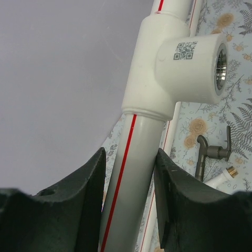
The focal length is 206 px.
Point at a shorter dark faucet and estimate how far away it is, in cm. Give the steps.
Position in the image: (213, 155)
Endpoints: (198, 152), (230, 154)
Size in pixels = √((230 − 198)² + (154 − 152)²) = 32 px
Physical size ≈ 6.8 cm
Depth = focal length × physical size ÷ size in pixels = 206 × 6.8 ÷ 32 = 43.8 cm
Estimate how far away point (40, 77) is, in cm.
46.9
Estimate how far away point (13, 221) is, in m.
0.037
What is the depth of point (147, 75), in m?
0.122
